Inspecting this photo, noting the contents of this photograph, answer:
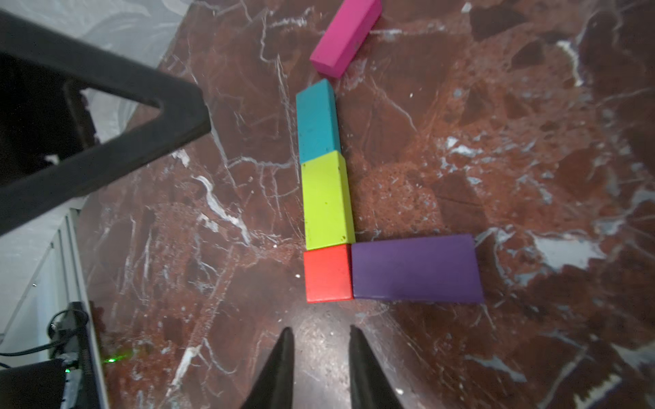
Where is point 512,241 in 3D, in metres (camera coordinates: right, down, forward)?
(0.094, 0.016, 0.112)

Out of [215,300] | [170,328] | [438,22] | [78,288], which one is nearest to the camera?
[438,22]

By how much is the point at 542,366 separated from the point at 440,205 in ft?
0.251

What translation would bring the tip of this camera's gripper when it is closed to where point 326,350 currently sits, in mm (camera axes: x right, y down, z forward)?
(4, 33, 48)

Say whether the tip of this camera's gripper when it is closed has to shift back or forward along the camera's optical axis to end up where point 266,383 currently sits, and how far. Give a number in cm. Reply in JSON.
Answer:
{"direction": "back", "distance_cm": 2.9}

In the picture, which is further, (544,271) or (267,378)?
(544,271)

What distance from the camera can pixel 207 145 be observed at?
263 millimetres

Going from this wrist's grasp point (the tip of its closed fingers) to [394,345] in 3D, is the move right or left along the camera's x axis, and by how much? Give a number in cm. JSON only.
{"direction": "right", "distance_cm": 4.0}

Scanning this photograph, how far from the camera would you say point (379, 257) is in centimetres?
12.6

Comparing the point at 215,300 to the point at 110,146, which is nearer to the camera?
the point at 110,146

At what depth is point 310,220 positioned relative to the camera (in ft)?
0.503

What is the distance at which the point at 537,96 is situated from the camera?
12.0cm

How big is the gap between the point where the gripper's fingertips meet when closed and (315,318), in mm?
60

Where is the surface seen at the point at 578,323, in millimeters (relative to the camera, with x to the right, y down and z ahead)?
(107, 46, 95)

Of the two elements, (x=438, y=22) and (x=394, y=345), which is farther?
(x=438, y=22)

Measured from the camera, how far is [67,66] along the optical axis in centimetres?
6.8

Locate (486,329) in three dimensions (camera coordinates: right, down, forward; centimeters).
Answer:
(7.9, 5.5, 10.9)

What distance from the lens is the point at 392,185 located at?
0.147 m

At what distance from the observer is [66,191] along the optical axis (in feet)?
0.235

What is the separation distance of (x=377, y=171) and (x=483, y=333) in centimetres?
9.8

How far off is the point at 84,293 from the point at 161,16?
442 mm

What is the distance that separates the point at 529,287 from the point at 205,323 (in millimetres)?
225

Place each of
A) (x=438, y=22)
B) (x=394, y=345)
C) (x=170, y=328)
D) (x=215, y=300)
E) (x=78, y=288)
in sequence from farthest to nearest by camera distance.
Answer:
1. (x=78, y=288)
2. (x=170, y=328)
3. (x=215, y=300)
4. (x=438, y=22)
5. (x=394, y=345)

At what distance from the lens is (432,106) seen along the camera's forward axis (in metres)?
0.146

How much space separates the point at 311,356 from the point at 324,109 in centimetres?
15.8

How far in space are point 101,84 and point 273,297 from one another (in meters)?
0.144

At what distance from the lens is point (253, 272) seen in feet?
0.612
